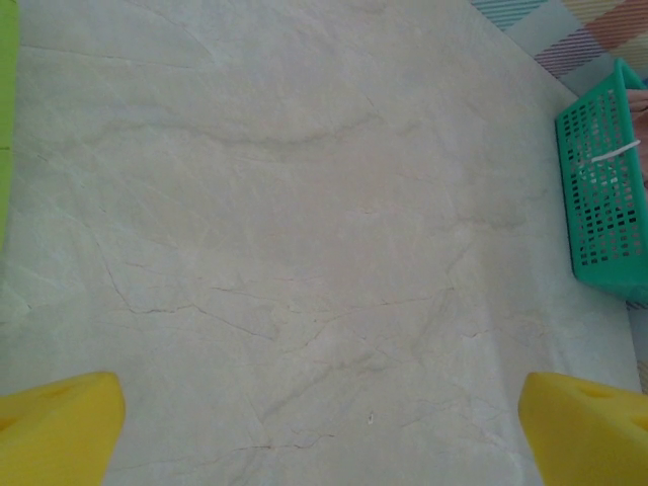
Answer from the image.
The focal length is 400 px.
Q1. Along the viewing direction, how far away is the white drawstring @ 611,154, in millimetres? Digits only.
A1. 538

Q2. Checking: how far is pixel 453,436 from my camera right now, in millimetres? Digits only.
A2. 352

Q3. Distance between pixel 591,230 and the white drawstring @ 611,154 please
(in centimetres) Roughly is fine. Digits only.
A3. 11

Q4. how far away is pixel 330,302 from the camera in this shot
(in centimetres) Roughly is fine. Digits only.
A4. 30

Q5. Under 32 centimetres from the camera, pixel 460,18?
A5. No.

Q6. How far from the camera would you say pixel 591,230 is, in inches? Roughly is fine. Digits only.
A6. 22

